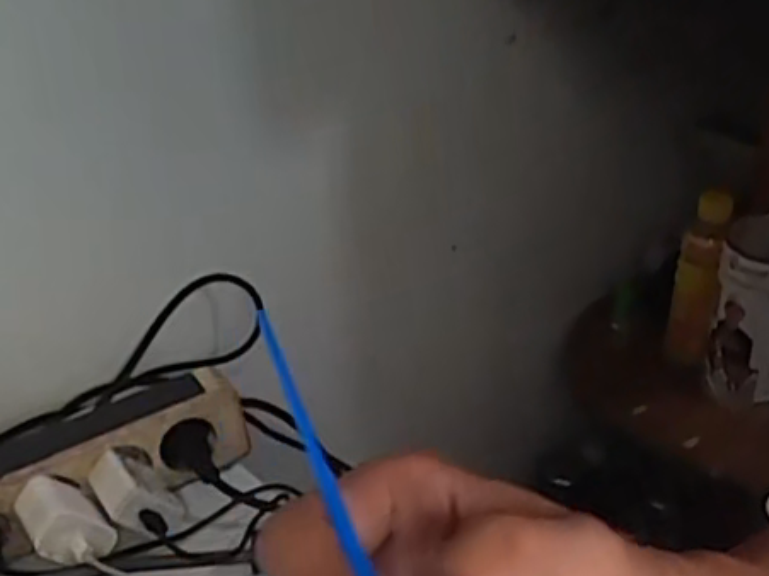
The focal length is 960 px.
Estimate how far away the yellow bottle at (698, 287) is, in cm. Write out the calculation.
Edges: (713, 188), (683, 363)
Real span ≈ 17.3 cm
Span in pixels = √((713 − 683)² + (363 − 188)²) = 178 px
Distance from the camera = focal length × real span / span in pixels = 960 × 17.3 / 178 = 93.3 cm
